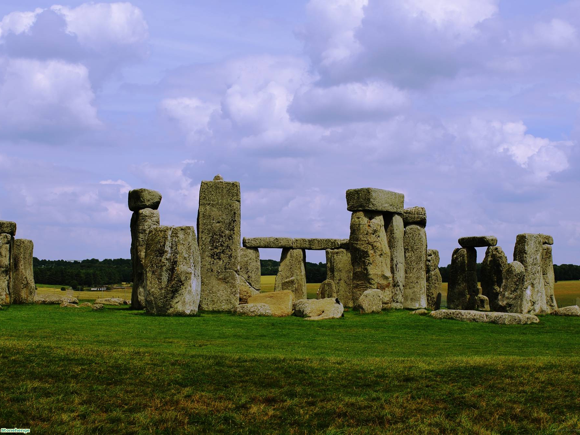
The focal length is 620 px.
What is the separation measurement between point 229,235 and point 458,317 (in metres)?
6.90

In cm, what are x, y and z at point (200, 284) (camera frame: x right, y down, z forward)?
(-254, 191, 1771)

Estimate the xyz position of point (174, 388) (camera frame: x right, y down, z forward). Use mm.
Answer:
(-1466, 2173, 7914)

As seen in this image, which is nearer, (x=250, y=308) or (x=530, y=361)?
(x=530, y=361)

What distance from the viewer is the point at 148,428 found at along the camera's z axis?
22.2 ft

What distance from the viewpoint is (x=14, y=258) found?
22.8 meters

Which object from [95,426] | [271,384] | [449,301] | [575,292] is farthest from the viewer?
[575,292]

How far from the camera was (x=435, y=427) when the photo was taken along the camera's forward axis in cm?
708

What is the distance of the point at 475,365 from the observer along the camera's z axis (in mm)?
9313

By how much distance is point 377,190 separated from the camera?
20.6 m

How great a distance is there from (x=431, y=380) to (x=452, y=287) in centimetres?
1597

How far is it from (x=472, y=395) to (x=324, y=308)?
904cm

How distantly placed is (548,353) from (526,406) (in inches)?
169

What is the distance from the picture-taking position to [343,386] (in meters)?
8.21

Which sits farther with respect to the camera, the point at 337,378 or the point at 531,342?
the point at 531,342

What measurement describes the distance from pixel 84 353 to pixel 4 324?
209 inches

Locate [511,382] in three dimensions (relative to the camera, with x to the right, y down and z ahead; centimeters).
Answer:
(300, 225, 855)

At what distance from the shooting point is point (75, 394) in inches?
298

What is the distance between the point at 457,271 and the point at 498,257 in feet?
11.5

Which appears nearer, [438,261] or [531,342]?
[531,342]

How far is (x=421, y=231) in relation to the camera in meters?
22.8

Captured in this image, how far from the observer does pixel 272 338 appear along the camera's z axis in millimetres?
12472

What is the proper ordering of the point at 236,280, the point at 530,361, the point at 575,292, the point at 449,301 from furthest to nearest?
1. the point at 575,292
2. the point at 449,301
3. the point at 236,280
4. the point at 530,361
